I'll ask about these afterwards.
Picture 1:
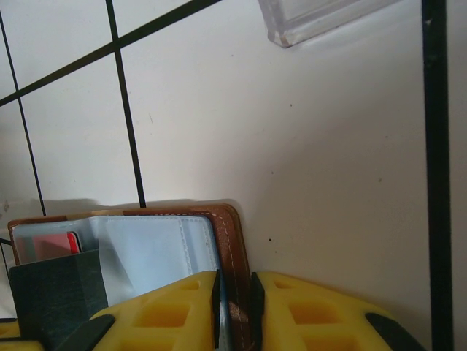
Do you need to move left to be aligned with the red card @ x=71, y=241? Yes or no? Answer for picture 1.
Yes.

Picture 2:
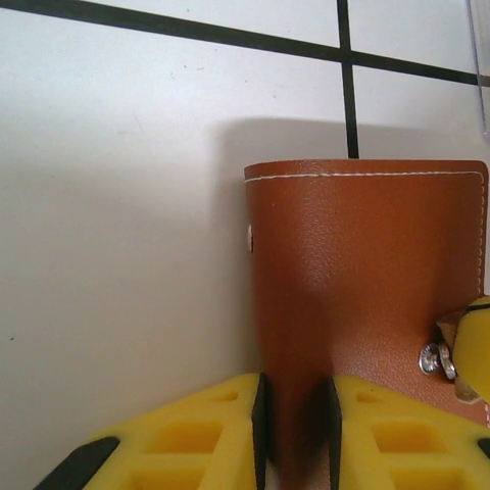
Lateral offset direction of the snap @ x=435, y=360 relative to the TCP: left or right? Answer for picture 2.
To center on the snap @ x=435, y=360, the arm must translate right.

